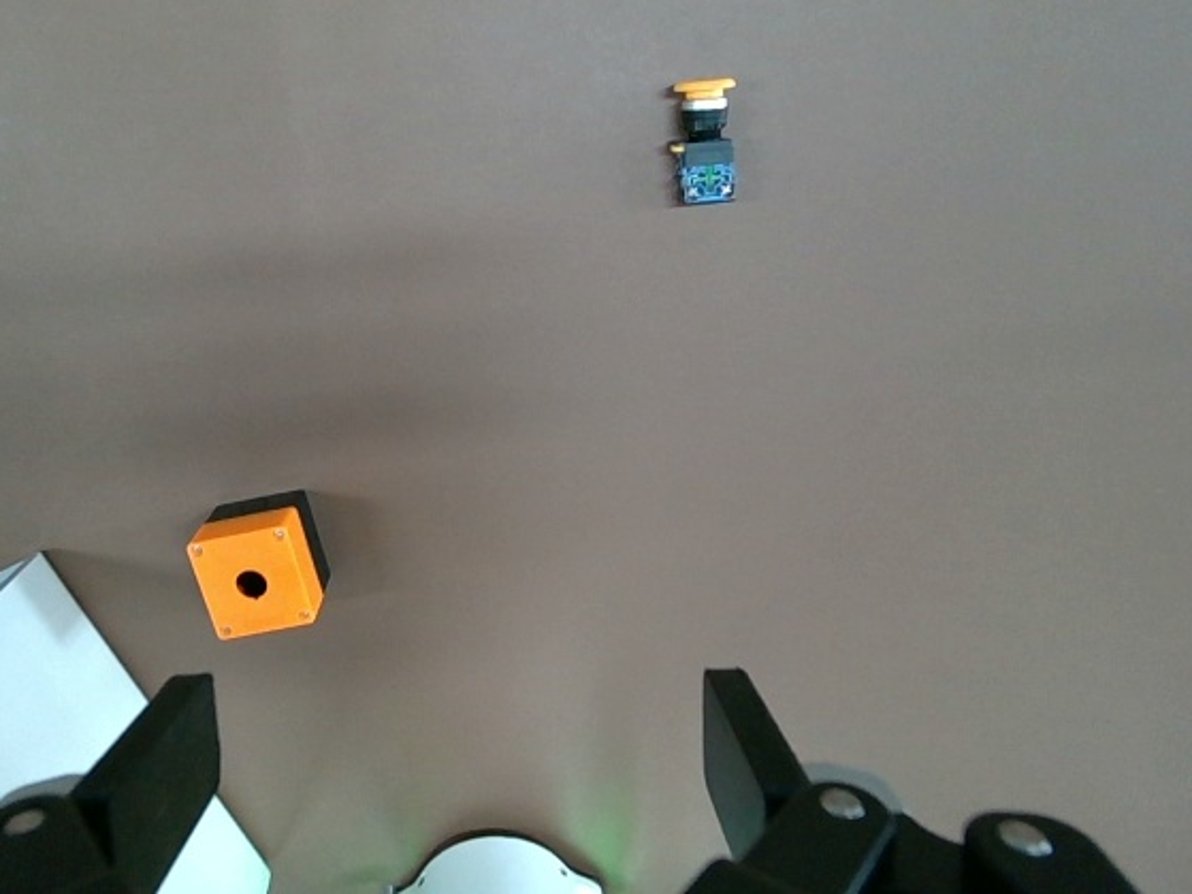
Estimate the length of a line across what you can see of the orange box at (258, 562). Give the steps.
Actual span ≈ 9.6 cm
Edges: (247, 500), (271, 630)
Apparent span = √((271 - 247)² + (630 - 500)²) = 132 px
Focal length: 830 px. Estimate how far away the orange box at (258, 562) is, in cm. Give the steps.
Distance = focal length × actual span / apparent span = 830 × 9.6 / 132 = 60.4 cm
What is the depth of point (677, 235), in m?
0.566
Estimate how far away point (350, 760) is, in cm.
69.2
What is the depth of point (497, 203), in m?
0.558
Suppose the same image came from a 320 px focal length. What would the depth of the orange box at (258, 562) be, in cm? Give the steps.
Distance = focal length × actual span / apparent span = 320 × 9.6 / 132 = 23.3 cm
